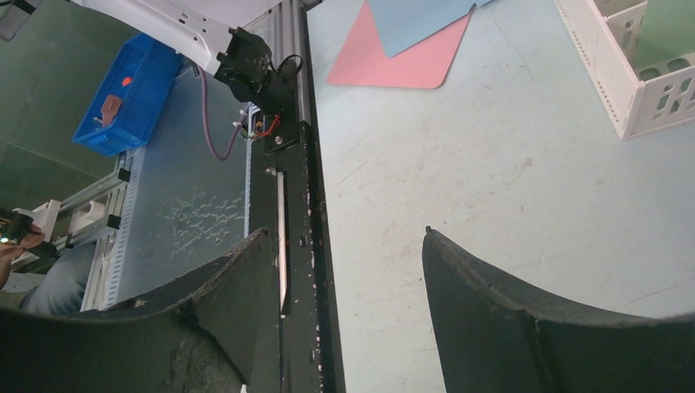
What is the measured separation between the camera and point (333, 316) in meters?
0.454

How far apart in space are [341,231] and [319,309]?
0.108m

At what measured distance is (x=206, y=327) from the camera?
0.260 feet

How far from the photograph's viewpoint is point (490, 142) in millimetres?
430

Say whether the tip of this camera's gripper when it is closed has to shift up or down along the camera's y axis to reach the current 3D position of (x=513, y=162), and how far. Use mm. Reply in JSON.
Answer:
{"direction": "up", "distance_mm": 56}

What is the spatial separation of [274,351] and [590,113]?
18.76 inches

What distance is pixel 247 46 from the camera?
1.752 ft

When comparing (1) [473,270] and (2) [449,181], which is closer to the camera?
(1) [473,270]

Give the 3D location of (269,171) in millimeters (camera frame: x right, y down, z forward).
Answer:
(-138, -43, 600)

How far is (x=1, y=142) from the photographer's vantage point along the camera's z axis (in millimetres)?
1322

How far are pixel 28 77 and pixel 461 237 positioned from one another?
5.873ft

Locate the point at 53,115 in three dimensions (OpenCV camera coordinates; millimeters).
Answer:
(-1229, -335, 1447)

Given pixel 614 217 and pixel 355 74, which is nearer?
pixel 614 217

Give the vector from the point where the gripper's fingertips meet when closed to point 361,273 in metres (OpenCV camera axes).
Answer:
(0.016, 0.080, 0.302)

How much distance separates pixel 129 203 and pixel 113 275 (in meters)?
0.165

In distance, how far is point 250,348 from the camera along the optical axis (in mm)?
116

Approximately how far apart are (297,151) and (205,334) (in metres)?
0.523

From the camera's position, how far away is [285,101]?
2.049 feet

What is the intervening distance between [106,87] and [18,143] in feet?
2.560

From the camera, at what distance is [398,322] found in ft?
1.326

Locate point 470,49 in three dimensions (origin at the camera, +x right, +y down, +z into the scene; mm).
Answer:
(168, -208, 495)

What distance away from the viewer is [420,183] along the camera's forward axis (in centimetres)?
45.7

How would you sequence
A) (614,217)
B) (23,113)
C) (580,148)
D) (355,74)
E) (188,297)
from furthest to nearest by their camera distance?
(23,113) > (355,74) > (580,148) > (614,217) > (188,297)

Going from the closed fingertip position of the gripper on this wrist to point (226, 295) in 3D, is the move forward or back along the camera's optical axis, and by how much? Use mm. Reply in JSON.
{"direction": "back", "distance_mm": 57}

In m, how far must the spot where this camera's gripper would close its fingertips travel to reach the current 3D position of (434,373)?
0.287

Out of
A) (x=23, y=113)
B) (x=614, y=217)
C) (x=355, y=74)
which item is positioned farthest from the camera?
(x=23, y=113)

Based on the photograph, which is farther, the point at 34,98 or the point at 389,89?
the point at 34,98
